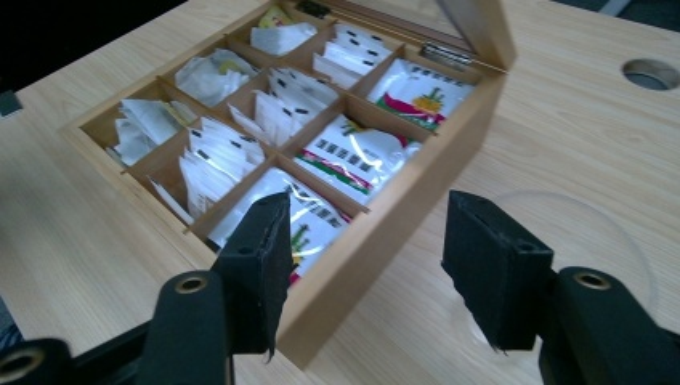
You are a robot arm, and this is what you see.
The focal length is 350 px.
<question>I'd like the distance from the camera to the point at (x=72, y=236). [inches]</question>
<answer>That's 11.1 in.</answer>
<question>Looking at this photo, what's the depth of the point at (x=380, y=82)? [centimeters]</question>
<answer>Somewhere near 26.2 cm.</answer>
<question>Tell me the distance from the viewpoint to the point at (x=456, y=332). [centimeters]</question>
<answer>About 21.8 cm from the camera.</answer>
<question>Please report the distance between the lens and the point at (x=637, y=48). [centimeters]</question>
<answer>The camera is 35.7 cm from the point at (x=637, y=48).</answer>
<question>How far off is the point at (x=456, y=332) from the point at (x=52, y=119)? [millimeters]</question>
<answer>Looks like 445 mm.</answer>
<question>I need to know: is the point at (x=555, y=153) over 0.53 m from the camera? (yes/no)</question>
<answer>no</answer>
